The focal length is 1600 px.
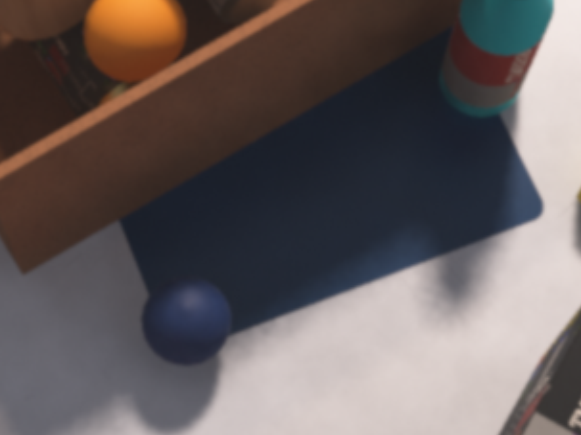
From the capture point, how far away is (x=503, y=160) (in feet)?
3.555

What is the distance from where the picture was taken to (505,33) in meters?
0.982

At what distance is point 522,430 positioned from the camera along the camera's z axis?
2.675 ft

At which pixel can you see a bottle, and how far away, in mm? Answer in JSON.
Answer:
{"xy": [497, 31], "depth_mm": 983}

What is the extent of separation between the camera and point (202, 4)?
1110mm

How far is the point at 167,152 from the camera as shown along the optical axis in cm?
100.4

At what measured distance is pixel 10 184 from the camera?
902 mm

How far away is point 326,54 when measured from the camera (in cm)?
102.0

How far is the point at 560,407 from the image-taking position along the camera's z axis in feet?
2.666

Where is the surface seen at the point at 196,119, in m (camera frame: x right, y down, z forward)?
(-0.057, -0.060, 0.985)
